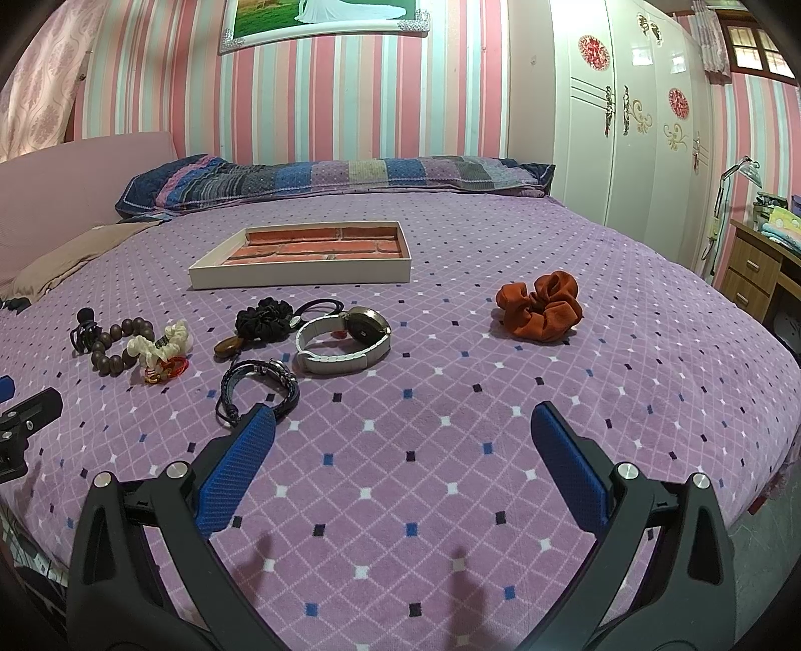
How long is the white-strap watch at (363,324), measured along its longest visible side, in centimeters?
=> About 8.0 cm
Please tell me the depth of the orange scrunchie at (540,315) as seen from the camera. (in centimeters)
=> About 28.2 cm
